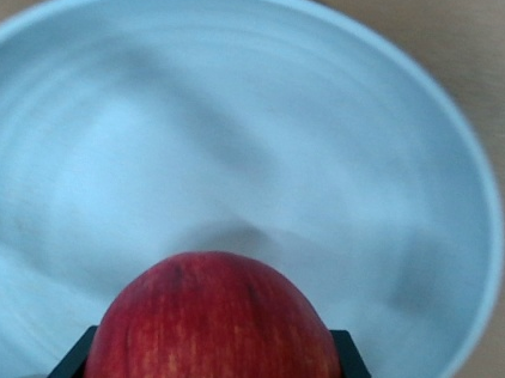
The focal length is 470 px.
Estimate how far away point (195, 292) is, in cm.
11.8
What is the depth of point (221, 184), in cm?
16.4
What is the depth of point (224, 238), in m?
0.175
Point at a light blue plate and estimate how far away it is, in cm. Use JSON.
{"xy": [196, 123], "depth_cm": 15.4}
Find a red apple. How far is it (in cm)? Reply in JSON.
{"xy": [208, 357], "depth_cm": 10.6}
